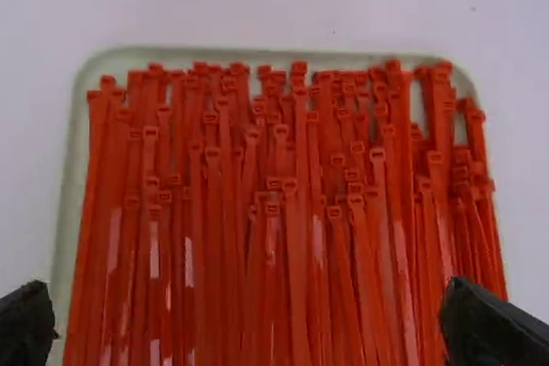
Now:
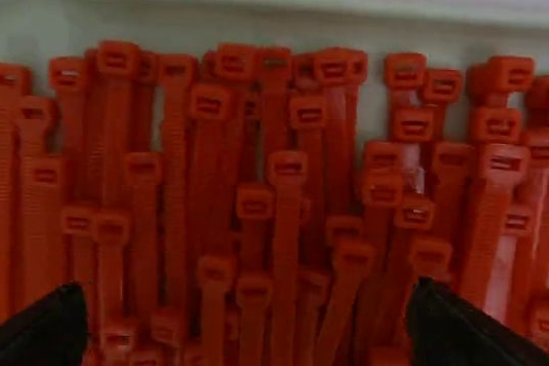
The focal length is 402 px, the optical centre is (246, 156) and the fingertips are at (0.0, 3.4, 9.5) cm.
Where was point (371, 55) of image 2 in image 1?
[253, 67]
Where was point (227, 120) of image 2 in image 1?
[198, 90]
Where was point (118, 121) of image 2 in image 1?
[154, 94]
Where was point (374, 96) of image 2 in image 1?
[256, 82]
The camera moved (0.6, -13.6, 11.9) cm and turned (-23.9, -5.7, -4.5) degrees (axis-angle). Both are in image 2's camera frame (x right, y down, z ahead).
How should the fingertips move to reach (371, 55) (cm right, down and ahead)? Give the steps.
Same point in image 1: (253, 67)
Lens distortion: small
Without the rotation = (253, 67) rotated by (23.9, 5.7, 4.5) degrees = (316, -139)
Disparity in y = -139 - 55 = -194 px
Pixels from centre = -139 - 156 = -295 px
Depth = (focal length * move down - pixels from centre * move ahead) / disparity = (402 * (-13.6) - (-295) * 11.9) / (-194) = (-5467.2 - (-3510.5)) / (-194) = -1956.7 / (-194) = 10.1 cm
Right of the camera = (x - centre x) * depth / focal length = (371 - 246) * 10.1 / 402 = 3.1 cm
Down from the camera = (y - centre y) * depth / focal length = (55 - 156) * 10.1 / 402 = -2.5 cm
Offset = (right, down, depth) - fingertips = (3.1, -2.5, 10.1) - (0.0, 3.4, 9.5) = (3.1, -5.9, 0.6) cm
Between the fingers? no
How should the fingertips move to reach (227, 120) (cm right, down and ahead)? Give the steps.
Same point in image 1: (198, 90)
Lens distortion: small
Without the rotation = (198, 90) rotated by (23.9, 5.7, 4.5) degrees = (247, -109)
Disparity in y = -109 - 120 = -229 px
Pixels from centre = -109 - 156 = -265 px
Depth = (focal length * move down - pixels from centre * move ahead) / disparity = (402 * (-13.6) - (-265) * 11.9) / (-229) = (-5467.2 - (-3153.5)) / (-229) = -2313.7 / (-229) = 10.1 cm
Right of the camera = (x - centre x) * depth / focal length = (227 - 246) * 10.1 / 402 = -0.5 cm
Down from the camera = (y - centre y) * depth / focal length = (120 - 156) * 10.1 / 402 = -0.9 cm
Offset = (right, down, depth) - fingertips = (-0.5, -0.9, 10.1) - (0.0, 3.4, 9.5) = (-0.5, -4.3, 0.6) cm
Between the fingers? no
